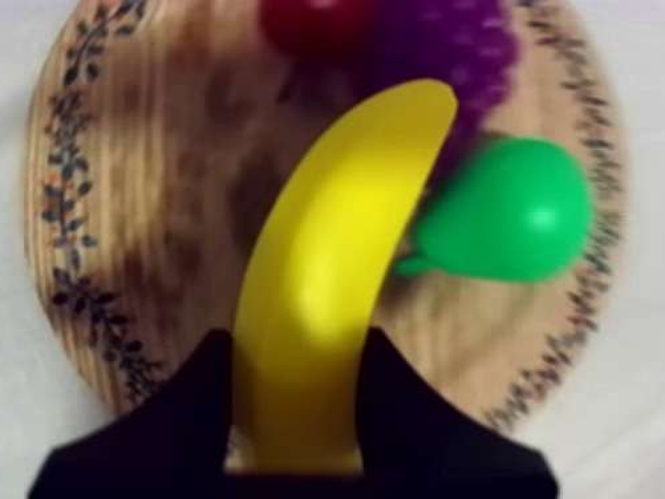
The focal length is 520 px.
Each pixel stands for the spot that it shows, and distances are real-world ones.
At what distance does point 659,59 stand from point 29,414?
0.413 m

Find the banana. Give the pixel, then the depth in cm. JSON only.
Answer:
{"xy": [339, 266], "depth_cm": 11.6}

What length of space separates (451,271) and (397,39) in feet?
0.332

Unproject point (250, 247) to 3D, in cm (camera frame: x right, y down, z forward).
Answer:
(-3.5, -0.1, 22.1)

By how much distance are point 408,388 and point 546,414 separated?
215 mm

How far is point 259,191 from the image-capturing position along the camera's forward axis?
0.220 m

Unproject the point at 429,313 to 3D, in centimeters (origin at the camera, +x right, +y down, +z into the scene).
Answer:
(4.6, 3.1, 24.3)

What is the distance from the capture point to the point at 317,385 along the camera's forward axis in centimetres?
11.6

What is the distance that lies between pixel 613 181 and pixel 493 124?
7.9 centimetres

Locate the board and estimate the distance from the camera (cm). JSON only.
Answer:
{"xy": [120, 199], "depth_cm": 20.3}

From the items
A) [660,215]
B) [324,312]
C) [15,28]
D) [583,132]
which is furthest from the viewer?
[660,215]

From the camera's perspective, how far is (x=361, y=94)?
21.7 cm

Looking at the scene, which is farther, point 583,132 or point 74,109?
point 583,132

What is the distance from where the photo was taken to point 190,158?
0.212 m

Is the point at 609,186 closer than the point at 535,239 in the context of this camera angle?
No

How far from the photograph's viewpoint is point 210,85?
21.0cm

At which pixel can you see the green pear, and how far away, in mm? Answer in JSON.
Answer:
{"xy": [510, 213], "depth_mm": 192}

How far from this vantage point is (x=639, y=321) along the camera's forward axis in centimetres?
28.2

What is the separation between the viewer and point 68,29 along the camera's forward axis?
18.5 centimetres

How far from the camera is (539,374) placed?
252 millimetres
